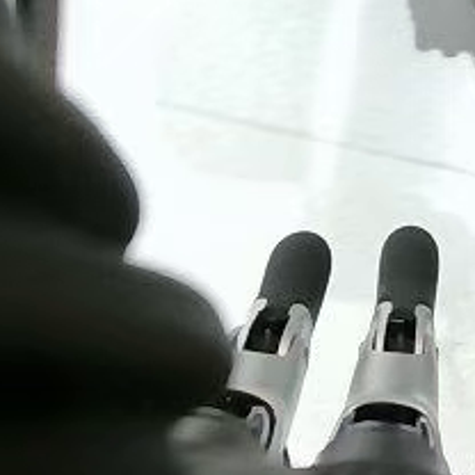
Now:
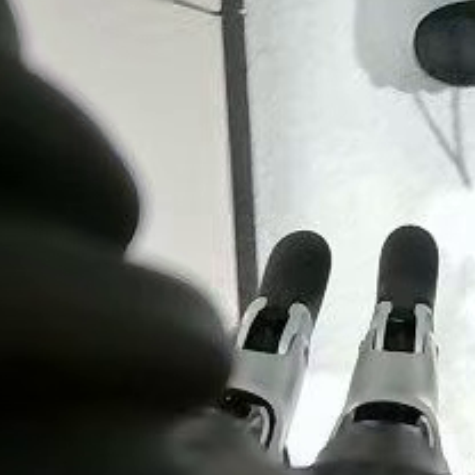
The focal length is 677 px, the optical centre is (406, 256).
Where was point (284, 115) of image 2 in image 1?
out of view
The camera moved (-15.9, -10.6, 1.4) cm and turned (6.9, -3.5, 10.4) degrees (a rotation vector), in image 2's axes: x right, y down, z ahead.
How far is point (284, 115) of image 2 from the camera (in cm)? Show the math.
Same point in image 1: out of view, so can't triangulate
Depth ~ 56.6 cm
